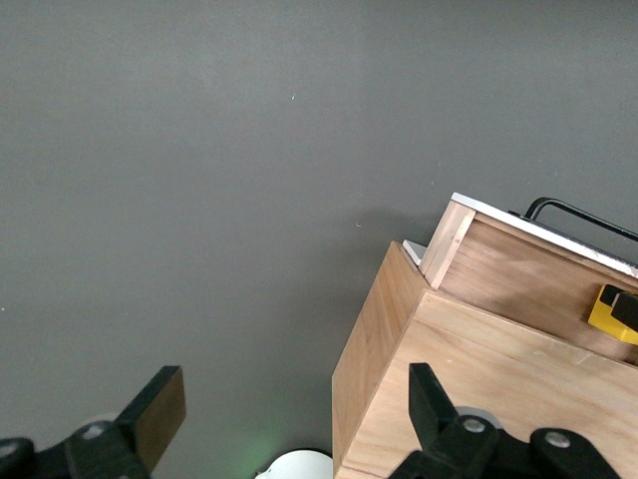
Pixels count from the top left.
From this vantage point, how far off is the spot at (56, 182)? Roughly is fine.
57 centimetres
Give me the depth of the spot at (197, 424). Roughly is fine.
68 centimetres
What's the distance to the spot at (541, 93) from the camera position? Roughly is fine.
53 centimetres
Which of the two, the spot at (147, 415) or the spot at (392, 335), is further from the camera?
the spot at (392, 335)
How far is the spot at (17, 382) from me, looking through this camera? Roughly is fine.
66 centimetres
Find the depth of the spot at (434, 381). Roughly is fine.
13 centimetres
dist the spot at (541, 93) to the spot at (56, 182)? Roughly is fine.
71 centimetres
The spot at (17, 382) from the spot at (147, 415), distance? Roughly is fine.
74 centimetres
